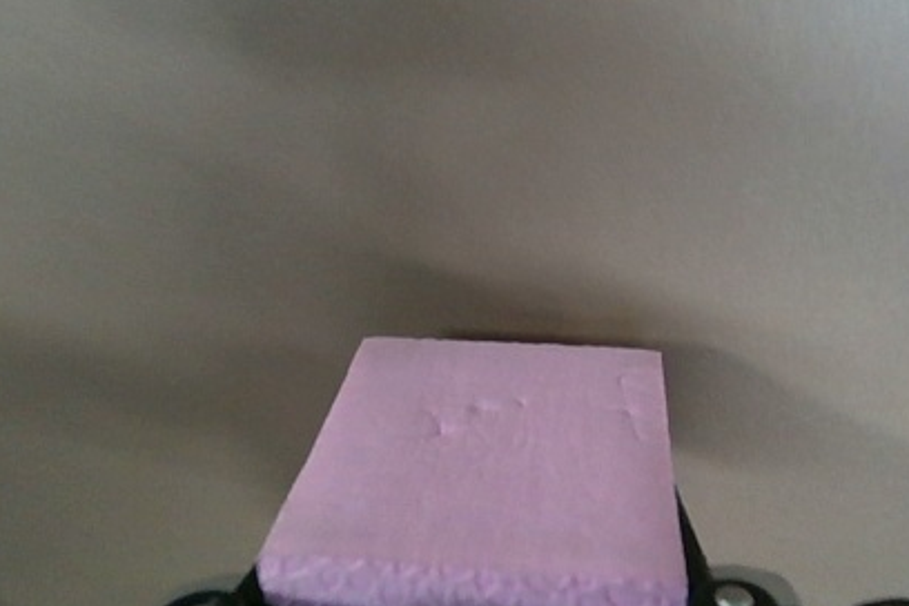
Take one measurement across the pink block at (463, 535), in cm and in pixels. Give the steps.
Physical span: about 5.7 cm
Edges: (270, 535), (678, 535)
Apparent span = 678 - 270 = 408 px
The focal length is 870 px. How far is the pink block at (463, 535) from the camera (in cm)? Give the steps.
Depth = focal length * physical span / apparent span = 870 * 5.7 / 408 = 12.2 cm
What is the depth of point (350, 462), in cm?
13.6
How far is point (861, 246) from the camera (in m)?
0.16
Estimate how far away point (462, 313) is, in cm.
17.7
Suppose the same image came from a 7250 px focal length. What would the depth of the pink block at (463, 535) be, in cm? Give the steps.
Depth = focal length * physical span / apparent span = 7250 * 5.7 / 408 = 101.3 cm
